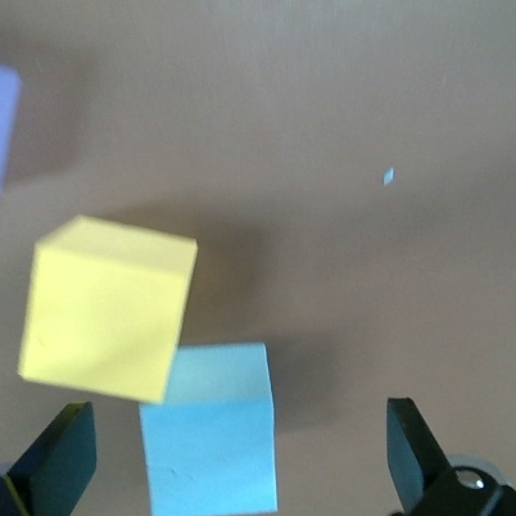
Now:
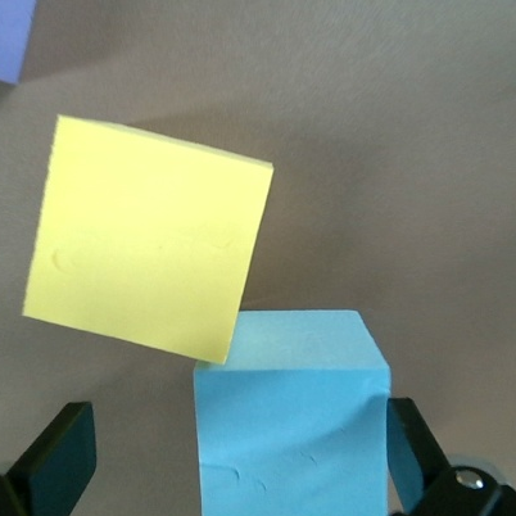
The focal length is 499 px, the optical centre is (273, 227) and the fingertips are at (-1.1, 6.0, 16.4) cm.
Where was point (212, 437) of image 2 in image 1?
[155, 449]
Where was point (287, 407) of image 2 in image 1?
[204, 426]
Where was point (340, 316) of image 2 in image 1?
[250, 350]
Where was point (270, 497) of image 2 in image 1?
[198, 486]
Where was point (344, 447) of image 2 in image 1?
[247, 452]
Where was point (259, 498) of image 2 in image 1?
[191, 487]
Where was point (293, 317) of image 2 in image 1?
[215, 353]
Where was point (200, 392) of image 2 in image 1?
[145, 420]
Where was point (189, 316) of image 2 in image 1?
[135, 372]
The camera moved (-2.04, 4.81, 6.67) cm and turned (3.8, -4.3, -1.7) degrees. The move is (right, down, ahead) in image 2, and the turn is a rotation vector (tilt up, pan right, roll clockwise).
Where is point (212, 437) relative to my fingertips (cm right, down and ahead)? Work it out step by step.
Same point in image 1: (155, 449)
Lens distortion: small
Without the rotation = (155, 449) rotated by (-3.8, 4.3, 1.7) degrees = (184, 483)
Disparity in y = 483 - 437 = 46 px
Pixels from centre = 483 - 227 = 256 px
Depth = (focal length · move down - pixels from centre · move ahead) / disparity = (499 · 4.81 - 256 · 6.67) / 46 = (2400.19 - 1707.52) / 46 = 692.67 / 46 = 15.1 cm
Right of the camera = (x - centre x) · depth / focal length = (212 - 273) · 15.1 / 499 = -1.8 cm
Down from the camera = (y - centre y) · depth / focal length = (437 - 227) · 15.1 / 499 = 6.4 cm
Offset = (right, down, depth) - fingertips = (-1.8, 6.4, 15.1) - (-1.1, 6.0, 16.4) = (-0.7, 0.4, -1.3) cm
Would the fingertips close on that exact spot? yes
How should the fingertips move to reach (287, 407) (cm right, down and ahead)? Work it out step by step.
Same point in image 1: (204, 426)
Lens distortion: small
Without the rotation = (204, 426) rotated by (-3.8, 4.3, 1.7) degrees = (234, 462)
Disparity in y = 462 - 407 = 55 px
Pixels from centre = 462 - 227 = 235 px
Depth = (focal length · move down - pixels from centre · move ahead) / disparity = (499 · 4.81 - 235 · 6.67) / 55 = (2400.19 - 1567.45) / 55 = 832.74 / 55 = 15.1 cm
Right of the camera = (x - centre x) · depth / focal length = (287 - 273) · 15.1 / 499 = 0.4 cm
Down from the camera = (y - centre y) · depth / focal length = (407 - 227) · 15.1 / 499 = 5.4 cm
Offset = (right, down, depth) - fingertips = (0.4, 5.4, 15.1) - (-1.1, 6.0, 16.4) = (1.5, -0.6, -1.3) cm
Would the fingertips close on that exact spot? yes
